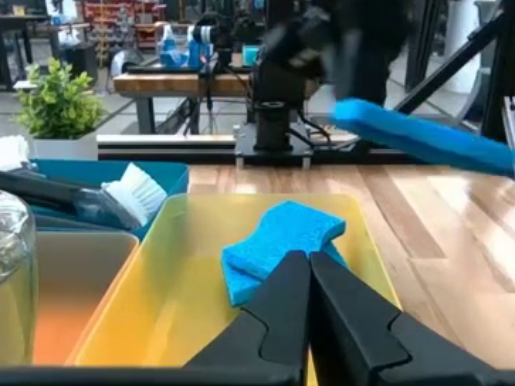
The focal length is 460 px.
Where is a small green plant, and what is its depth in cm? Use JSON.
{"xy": [61, 114], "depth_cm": 70.0}
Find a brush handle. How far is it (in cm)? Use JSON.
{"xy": [46, 193], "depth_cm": 50.2}
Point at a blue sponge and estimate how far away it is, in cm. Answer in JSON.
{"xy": [298, 227], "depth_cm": 44.7}
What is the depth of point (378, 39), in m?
0.316
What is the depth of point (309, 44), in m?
0.346
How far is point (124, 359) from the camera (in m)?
0.318
